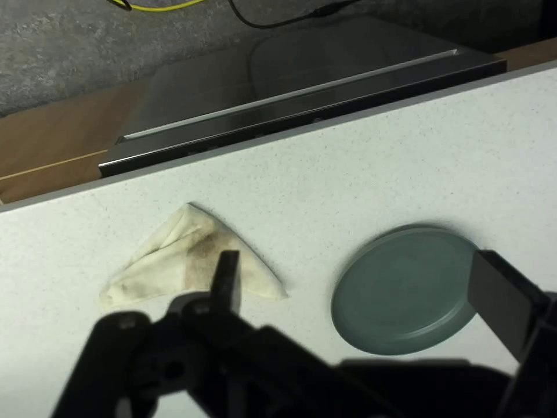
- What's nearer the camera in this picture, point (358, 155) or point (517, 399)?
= point (517, 399)
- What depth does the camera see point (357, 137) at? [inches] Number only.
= 21.8
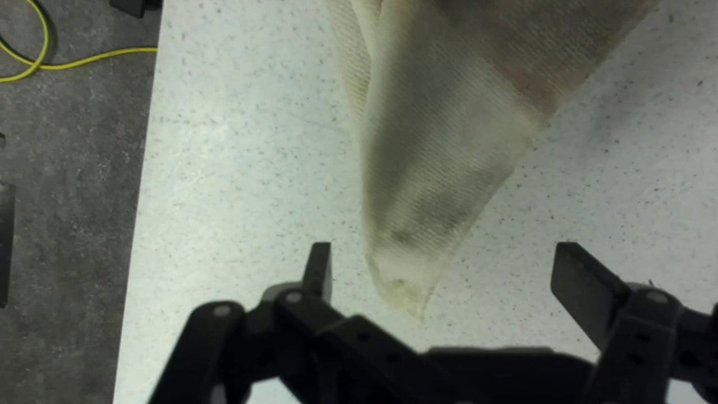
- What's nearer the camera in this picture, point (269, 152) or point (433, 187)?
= point (433, 187)
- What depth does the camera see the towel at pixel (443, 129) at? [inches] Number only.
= 6.5
